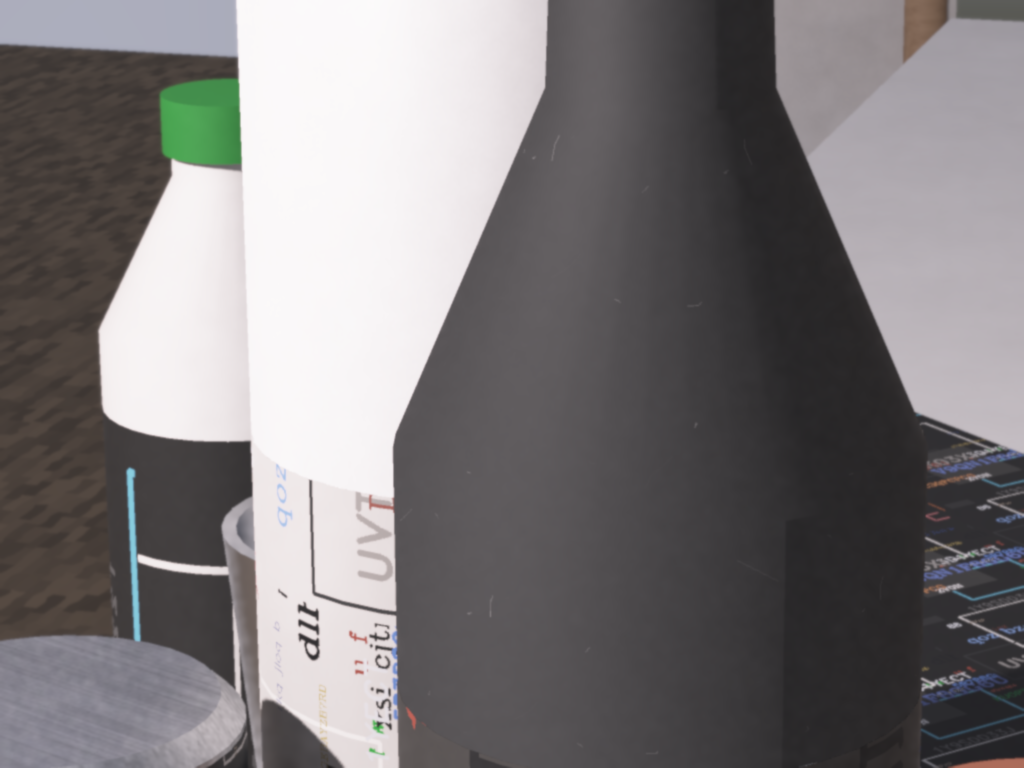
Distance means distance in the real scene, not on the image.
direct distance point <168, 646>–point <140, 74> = 4.818 meters
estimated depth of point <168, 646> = 0.754 meters
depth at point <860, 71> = 2.173 meters
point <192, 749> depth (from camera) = 0.537 meters
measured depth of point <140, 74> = 5.508 meters
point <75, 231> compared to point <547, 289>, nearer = point <547, 289>
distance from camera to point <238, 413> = 0.734 meters
